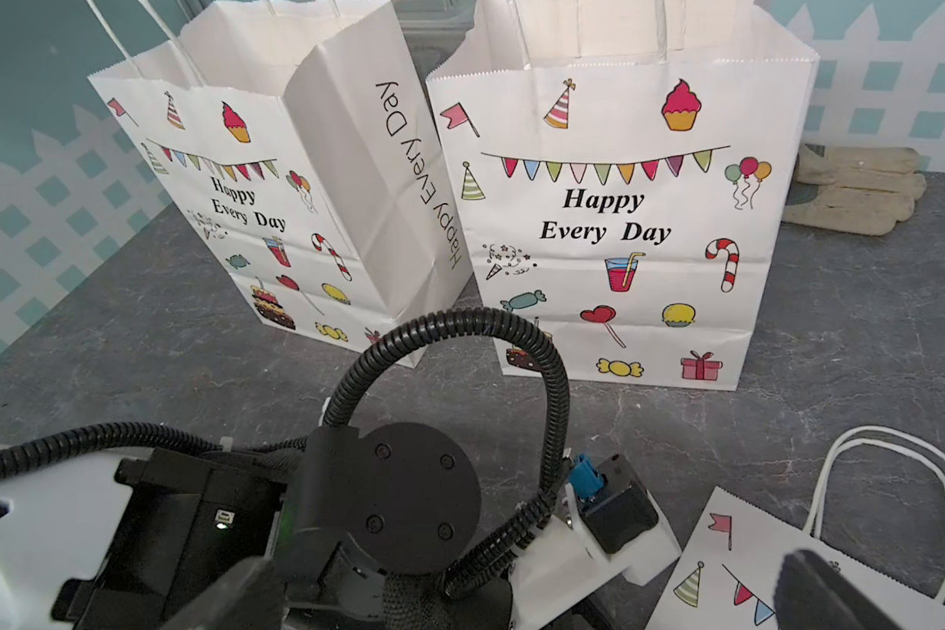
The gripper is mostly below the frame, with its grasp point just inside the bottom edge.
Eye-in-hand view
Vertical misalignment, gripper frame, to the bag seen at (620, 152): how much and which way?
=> Roughly 3 centimetres up.
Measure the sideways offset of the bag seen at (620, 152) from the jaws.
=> Roughly 5 centimetres right.
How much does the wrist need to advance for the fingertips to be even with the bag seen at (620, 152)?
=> It's 25 centimetres.
